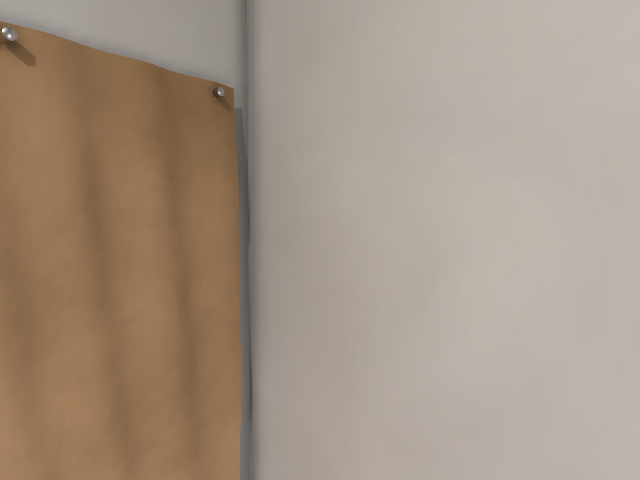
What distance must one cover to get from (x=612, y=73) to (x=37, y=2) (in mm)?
556

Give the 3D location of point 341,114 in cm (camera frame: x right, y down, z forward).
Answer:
(2.8, -16.2, 54.8)

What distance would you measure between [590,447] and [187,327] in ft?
1.533

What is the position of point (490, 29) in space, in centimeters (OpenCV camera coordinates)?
(17.1, -21.2, 42.8)

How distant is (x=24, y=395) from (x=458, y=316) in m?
0.453

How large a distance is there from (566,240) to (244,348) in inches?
18.89

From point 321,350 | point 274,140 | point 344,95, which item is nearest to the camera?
point 344,95

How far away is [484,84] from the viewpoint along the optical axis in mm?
434

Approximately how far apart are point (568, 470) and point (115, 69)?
630 mm

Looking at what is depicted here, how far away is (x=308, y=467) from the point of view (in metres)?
0.614

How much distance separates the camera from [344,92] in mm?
544

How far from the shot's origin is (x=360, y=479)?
0.557 m

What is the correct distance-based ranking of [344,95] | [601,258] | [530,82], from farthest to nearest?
[344,95]
[530,82]
[601,258]

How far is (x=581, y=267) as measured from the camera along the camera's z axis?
15.28 inches

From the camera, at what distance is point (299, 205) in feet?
1.973

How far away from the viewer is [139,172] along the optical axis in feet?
1.666

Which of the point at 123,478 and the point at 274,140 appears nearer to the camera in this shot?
the point at 123,478

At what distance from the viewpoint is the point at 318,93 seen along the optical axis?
0.571m

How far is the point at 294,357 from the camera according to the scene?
62.2 centimetres

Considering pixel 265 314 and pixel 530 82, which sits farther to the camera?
pixel 265 314

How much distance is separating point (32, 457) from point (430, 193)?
499 millimetres

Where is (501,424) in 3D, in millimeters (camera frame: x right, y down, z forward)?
(187, 190, 440)

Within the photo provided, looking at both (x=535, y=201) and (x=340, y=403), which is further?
(x=340, y=403)
